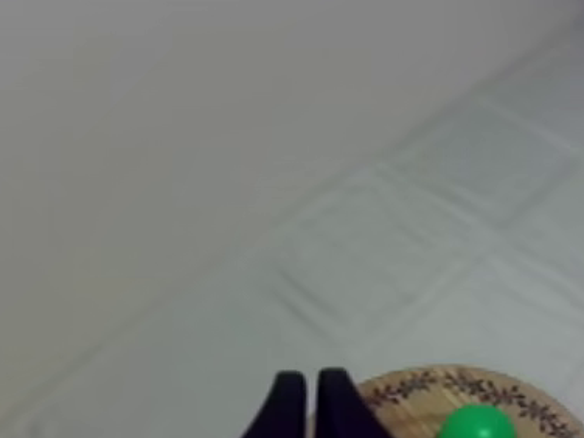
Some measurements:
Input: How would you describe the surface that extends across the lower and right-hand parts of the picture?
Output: A pale, creased surface
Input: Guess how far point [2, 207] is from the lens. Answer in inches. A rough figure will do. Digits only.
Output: 19
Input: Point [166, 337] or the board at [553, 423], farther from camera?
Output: point [166, 337]
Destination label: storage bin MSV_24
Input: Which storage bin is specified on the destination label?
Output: MSV_24
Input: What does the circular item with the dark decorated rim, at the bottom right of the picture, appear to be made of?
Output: Wood, or a wood-like material
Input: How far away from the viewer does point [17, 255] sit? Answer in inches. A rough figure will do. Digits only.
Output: 20
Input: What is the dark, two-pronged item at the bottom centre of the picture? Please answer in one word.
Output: Gripper
